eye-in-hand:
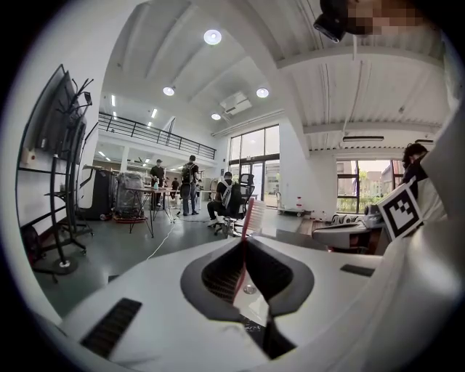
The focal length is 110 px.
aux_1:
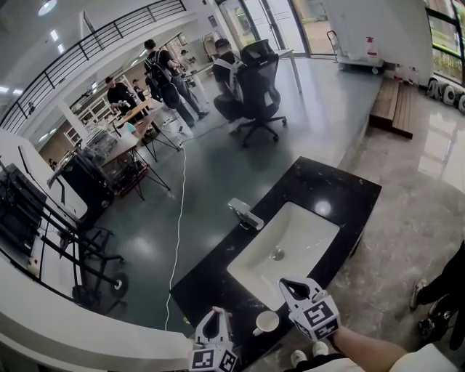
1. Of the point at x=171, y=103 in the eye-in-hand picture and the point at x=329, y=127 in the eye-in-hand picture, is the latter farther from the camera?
no
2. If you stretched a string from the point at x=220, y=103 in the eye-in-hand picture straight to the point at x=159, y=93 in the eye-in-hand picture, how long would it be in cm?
about 258 cm
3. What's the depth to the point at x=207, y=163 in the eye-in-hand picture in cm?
about 559 cm
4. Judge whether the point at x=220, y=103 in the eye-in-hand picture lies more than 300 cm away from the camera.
yes
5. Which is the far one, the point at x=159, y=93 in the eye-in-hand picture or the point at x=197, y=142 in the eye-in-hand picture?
the point at x=197, y=142 in the eye-in-hand picture
